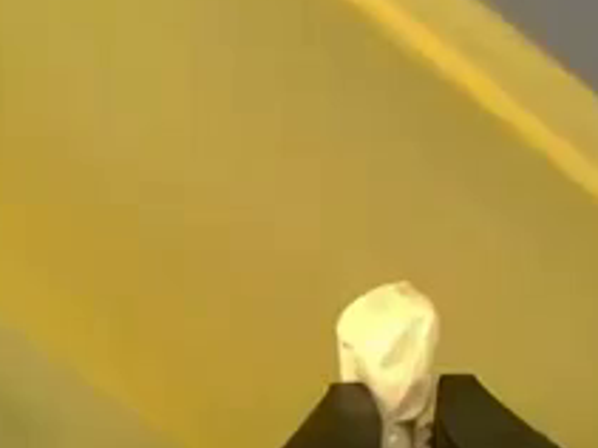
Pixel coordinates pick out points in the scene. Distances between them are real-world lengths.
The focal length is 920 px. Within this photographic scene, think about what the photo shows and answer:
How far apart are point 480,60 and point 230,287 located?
6.5 centimetres

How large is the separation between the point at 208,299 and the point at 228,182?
26mm

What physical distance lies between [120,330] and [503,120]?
3.49 inches

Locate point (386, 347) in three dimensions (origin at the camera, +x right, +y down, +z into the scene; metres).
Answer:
(0.010, 0.014, 0.101)

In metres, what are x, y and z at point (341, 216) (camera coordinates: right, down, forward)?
(0.008, -0.001, 0.168)

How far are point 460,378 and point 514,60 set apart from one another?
6.8 cm

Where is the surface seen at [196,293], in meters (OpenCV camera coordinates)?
(-0.020, 0.014, 0.183)

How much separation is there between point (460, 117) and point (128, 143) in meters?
0.06

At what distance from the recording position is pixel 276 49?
0.16 meters

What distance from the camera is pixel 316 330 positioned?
179 millimetres

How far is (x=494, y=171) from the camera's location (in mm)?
157

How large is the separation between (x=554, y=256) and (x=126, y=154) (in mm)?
80

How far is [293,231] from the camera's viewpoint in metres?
0.17

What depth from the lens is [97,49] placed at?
0.17 metres

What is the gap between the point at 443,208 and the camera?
16.2cm

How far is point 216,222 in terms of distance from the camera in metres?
0.17

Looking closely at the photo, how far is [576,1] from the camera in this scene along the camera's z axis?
5.62 inches

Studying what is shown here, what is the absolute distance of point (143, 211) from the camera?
17.7cm
